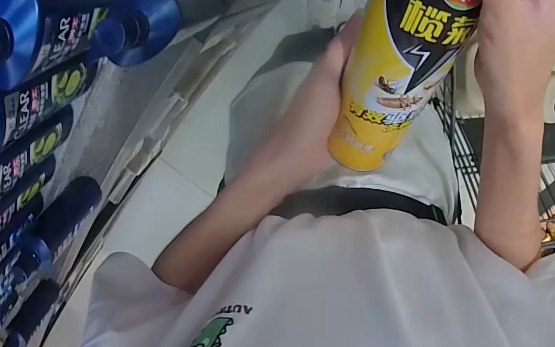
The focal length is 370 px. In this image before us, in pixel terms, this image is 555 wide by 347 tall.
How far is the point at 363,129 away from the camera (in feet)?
0.937

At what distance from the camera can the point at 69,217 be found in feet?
1.808

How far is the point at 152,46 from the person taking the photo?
1.045 feet

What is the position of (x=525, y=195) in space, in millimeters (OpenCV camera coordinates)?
(182, 14, 225)

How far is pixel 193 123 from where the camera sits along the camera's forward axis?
1408 millimetres

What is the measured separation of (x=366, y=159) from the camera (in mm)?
310

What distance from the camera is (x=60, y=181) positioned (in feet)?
1.819

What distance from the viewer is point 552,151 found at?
77.5 centimetres

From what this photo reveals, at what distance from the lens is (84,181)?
63.1cm

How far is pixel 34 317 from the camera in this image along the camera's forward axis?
27.82 inches

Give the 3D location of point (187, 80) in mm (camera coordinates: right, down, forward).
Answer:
(-223, -229, 867)
